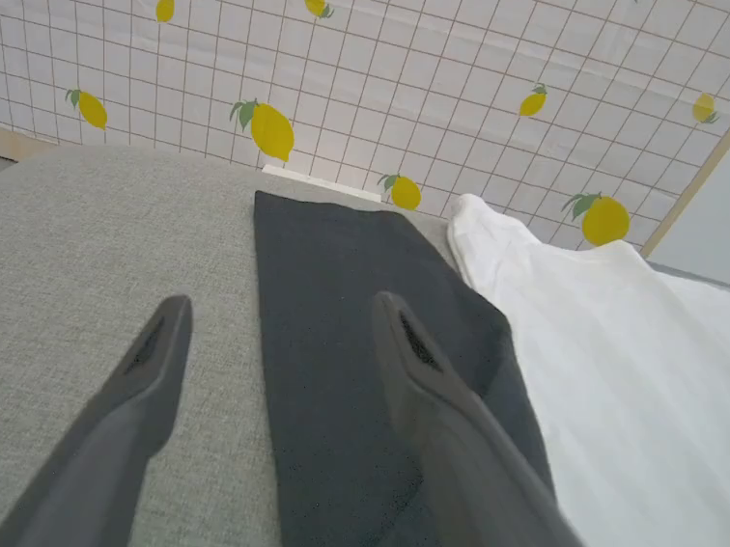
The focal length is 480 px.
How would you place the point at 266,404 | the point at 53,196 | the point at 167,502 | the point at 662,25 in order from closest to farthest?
1. the point at 167,502
2. the point at 266,404
3. the point at 53,196
4. the point at 662,25

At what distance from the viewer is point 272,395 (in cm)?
18.6

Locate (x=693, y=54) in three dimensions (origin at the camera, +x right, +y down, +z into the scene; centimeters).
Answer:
(45.3, -30.6, 74.9)

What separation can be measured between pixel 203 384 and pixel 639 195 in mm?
868

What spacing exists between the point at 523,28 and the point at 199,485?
773 mm

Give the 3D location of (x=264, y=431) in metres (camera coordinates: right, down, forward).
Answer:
(-0.037, 0.059, 0.172)

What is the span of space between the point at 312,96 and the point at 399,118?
147 mm

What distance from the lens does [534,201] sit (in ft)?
2.90

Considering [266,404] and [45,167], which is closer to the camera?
[266,404]

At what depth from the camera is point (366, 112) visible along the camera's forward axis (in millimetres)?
804

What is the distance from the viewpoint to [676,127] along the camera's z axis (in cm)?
80.6

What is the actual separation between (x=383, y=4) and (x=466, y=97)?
191 millimetres

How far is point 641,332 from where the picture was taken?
0.977 ft

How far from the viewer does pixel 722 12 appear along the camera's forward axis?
71.8cm

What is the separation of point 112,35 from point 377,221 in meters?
0.70

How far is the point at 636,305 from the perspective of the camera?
0.33 m

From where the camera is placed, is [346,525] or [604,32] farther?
[604,32]

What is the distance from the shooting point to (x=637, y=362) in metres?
0.27

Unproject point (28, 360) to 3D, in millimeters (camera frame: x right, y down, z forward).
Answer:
(-132, 35, 166)

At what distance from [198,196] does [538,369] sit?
224mm

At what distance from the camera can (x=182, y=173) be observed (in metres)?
0.33

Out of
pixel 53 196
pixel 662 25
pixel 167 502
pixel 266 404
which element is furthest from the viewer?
pixel 662 25
